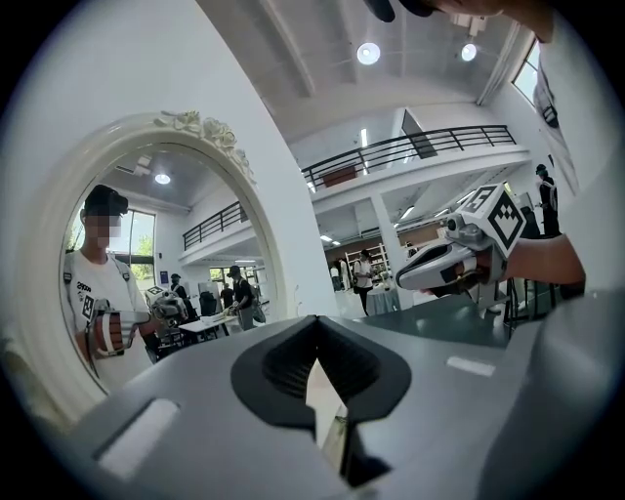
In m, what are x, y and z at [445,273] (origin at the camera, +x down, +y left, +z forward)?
(0.033, -0.166, 0.148)

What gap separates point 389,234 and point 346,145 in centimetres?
332.2

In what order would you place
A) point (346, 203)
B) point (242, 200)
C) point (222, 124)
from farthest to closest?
point (346, 203) > point (242, 200) > point (222, 124)

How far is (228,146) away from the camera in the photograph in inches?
11.64

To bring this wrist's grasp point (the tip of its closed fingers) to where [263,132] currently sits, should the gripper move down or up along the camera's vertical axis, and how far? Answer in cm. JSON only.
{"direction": "up", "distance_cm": 61.1}

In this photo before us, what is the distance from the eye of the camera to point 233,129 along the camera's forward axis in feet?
1.06

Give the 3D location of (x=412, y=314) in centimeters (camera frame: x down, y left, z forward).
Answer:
(118.8, -173.8, 219.3)

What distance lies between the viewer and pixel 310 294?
0.63 m

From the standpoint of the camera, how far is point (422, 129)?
2783 millimetres

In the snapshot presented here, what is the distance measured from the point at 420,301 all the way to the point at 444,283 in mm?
3428

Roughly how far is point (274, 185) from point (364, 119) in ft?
15.02

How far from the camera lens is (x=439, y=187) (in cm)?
291.5

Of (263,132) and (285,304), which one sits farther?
(263,132)

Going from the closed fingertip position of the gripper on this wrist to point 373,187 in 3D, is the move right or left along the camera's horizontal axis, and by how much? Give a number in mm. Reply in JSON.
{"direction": "right", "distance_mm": 1224}

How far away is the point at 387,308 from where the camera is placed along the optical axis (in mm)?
2681

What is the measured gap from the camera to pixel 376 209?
2.77 metres

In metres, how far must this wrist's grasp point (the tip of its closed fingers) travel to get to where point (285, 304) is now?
0.33

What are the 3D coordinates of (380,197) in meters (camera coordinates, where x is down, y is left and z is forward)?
(-1.019, -1.342, 2.762)

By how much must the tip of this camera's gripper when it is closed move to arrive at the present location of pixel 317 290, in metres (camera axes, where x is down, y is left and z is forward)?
(0.176, -0.012, 0.661)

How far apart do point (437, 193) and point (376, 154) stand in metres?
2.04

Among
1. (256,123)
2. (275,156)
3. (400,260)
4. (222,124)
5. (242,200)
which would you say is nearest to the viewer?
(222,124)

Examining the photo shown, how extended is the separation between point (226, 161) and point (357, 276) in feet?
10.59

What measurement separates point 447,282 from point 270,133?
3.175 feet

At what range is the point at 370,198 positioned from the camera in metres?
2.91

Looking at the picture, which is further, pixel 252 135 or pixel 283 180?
pixel 283 180

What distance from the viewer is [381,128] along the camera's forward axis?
353.0cm

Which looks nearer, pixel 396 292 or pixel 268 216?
pixel 268 216
